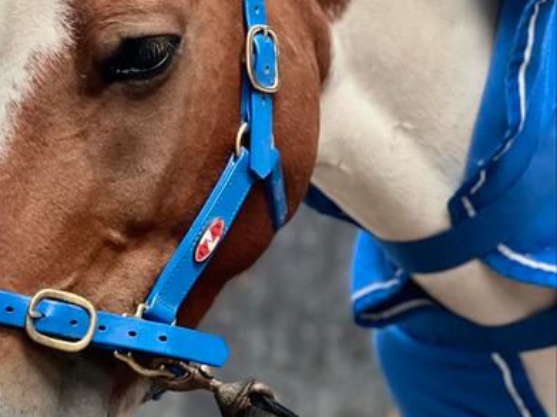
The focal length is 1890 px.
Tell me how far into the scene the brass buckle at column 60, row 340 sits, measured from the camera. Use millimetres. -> 1405 millimetres
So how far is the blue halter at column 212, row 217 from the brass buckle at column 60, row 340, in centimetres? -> 16.2 centimetres
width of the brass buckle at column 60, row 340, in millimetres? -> 43 millimetres
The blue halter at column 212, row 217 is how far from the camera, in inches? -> 58.2 inches
